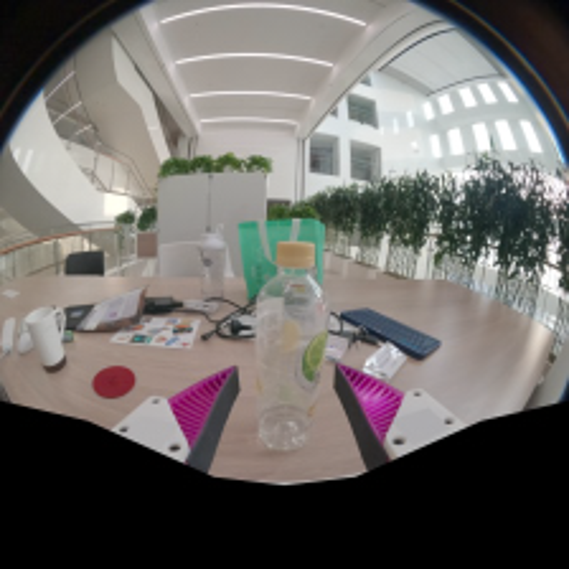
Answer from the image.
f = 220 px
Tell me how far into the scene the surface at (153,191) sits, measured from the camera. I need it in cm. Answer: 570.1
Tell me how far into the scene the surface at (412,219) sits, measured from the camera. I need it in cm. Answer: 248.0
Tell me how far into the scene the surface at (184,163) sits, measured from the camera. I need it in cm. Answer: 261.5
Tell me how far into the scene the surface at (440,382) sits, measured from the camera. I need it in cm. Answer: 28.7
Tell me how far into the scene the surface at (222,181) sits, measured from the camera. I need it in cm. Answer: 269.3
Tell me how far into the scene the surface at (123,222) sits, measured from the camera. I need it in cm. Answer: 260.8
